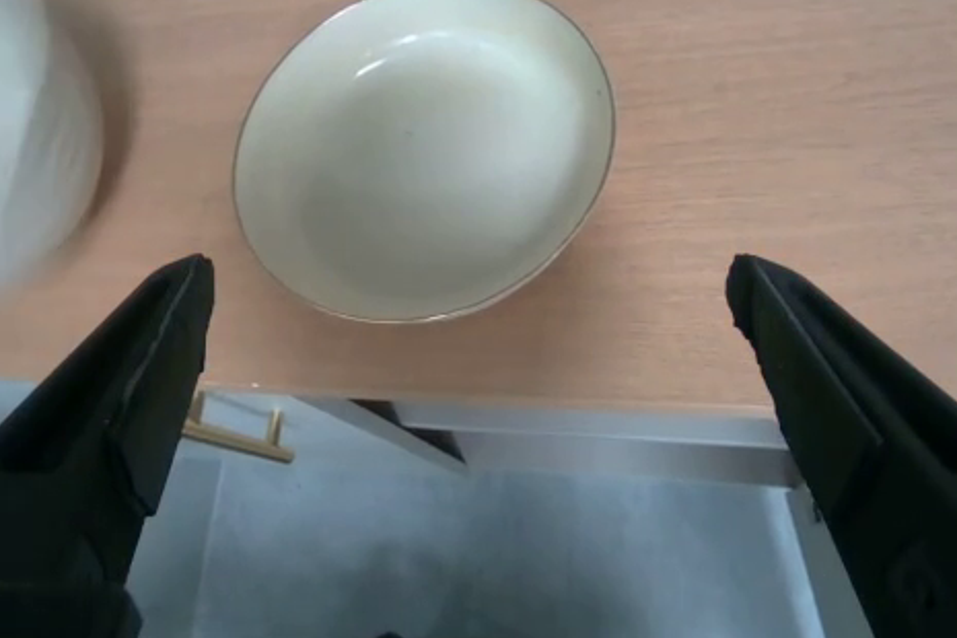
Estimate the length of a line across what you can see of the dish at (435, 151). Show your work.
Physical span ≈ 14.2 cm
Edges: (235, 151), (612, 151)
Span in pixels = 612 - 235 = 377 px
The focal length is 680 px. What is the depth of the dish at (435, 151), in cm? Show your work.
Distance from the camera = focal length · physical span / span in pixels = 680 · 14.2 / 377 = 25.6 cm
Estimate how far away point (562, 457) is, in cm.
81.9
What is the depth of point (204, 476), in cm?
103.4
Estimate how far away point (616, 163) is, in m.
0.244
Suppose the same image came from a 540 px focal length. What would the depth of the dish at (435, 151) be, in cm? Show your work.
Distance from the camera = focal length · physical span / span in pixels = 540 · 14.2 / 377 = 20.3 cm
